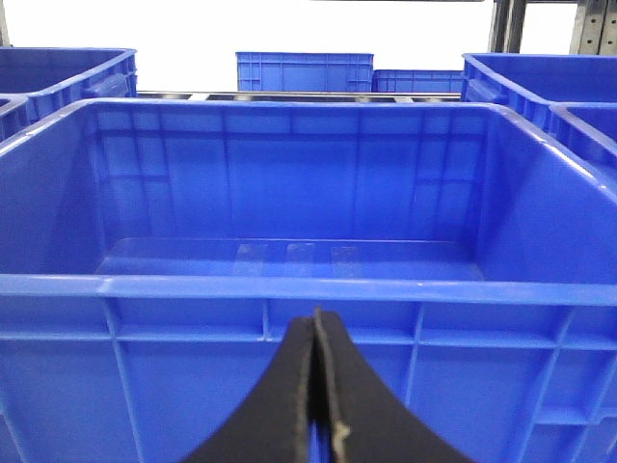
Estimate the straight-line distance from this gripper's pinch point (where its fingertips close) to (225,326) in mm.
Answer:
105

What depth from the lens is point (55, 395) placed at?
0.233 m

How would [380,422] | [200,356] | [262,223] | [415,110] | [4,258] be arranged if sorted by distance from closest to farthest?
1. [380,422]
2. [200,356]
3. [4,258]
4. [415,110]
5. [262,223]

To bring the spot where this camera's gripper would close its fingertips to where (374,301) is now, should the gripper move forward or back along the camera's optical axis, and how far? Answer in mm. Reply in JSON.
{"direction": "forward", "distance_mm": 86}

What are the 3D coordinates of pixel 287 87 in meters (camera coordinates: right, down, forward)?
(-0.071, -0.389, 1.371)

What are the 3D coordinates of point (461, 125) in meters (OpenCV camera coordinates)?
(0.147, -0.095, 0.469)

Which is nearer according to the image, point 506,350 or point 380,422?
point 380,422

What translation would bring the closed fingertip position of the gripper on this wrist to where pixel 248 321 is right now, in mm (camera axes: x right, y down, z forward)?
(-29, 13, 94)

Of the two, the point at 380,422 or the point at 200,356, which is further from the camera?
the point at 200,356

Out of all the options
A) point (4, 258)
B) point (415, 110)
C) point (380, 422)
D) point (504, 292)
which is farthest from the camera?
point (415, 110)

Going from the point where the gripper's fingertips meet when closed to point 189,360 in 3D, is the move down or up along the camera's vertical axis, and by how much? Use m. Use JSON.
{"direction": "down", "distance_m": 0.033}

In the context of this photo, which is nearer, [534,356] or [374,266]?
[534,356]

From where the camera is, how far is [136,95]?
2.428ft

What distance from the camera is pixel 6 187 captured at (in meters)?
0.341

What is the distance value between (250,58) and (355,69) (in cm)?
30.1

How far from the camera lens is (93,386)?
0.229 meters

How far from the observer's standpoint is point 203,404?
0.237 meters

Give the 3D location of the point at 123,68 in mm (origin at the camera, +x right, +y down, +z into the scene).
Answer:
(-273, -222, 689)

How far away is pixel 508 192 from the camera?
42.2 centimetres

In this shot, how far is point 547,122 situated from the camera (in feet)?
1.551

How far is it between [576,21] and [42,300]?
1415 mm

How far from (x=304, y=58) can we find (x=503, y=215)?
104.0cm

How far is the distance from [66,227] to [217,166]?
152 millimetres

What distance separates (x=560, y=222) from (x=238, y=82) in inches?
46.29

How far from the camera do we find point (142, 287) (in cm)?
19.9

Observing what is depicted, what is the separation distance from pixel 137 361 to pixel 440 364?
14.1 centimetres

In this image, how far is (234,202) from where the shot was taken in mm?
511
